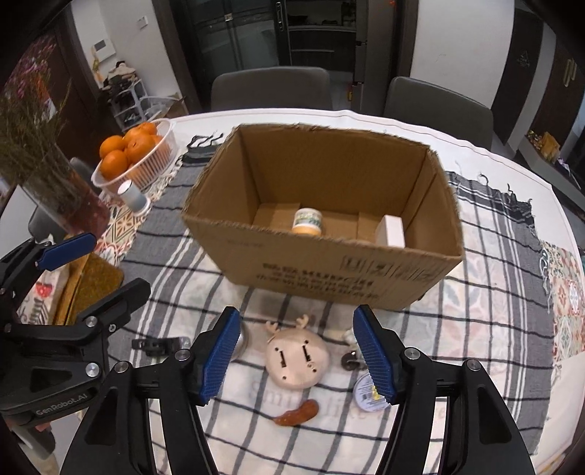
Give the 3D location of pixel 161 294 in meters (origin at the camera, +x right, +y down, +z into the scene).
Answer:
(-0.208, 0.066, 0.301)

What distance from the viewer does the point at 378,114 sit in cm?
138.8

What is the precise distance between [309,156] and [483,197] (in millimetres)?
394

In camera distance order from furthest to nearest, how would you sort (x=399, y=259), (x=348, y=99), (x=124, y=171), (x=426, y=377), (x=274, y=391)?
1. (x=348, y=99)
2. (x=124, y=171)
3. (x=274, y=391)
4. (x=399, y=259)
5. (x=426, y=377)

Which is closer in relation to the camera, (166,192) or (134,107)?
(166,192)

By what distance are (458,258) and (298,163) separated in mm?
213

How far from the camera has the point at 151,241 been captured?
1.151ft

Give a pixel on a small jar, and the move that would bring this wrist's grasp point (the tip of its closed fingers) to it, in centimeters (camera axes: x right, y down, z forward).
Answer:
(308, 221), offset (1.5, -7.6, 16.0)

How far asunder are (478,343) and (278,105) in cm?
70.9

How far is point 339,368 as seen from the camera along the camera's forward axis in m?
0.240

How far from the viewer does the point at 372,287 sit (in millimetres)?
202

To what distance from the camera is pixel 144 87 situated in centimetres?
111.3

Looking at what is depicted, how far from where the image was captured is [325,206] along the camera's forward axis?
0.331 metres

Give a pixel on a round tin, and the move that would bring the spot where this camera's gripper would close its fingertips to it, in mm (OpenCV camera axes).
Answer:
(368, 393), offset (79, 122, 78)

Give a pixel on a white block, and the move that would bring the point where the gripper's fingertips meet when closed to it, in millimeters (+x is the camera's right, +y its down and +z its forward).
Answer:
(392, 231), offset (117, -61, 129)

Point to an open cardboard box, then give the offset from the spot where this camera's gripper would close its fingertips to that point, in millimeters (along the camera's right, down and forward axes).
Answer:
(329,270), offset (27, -21, 57)

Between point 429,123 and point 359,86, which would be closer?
point 429,123

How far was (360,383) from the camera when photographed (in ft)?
0.701

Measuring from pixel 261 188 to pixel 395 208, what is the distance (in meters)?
0.197

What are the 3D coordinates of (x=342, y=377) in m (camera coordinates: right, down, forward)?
(0.056, 0.149, 0.235)

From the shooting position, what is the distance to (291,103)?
20.96 inches
